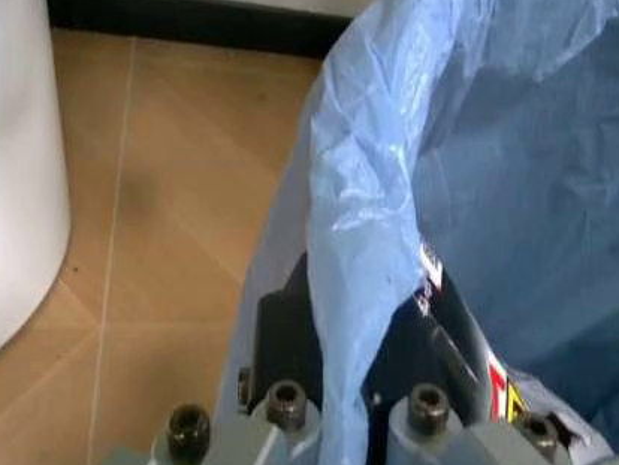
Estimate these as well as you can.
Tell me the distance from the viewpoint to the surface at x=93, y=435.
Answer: 439 millimeters
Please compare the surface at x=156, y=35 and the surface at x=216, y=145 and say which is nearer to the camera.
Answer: The surface at x=216, y=145
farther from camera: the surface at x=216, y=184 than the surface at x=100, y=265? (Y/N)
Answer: Y
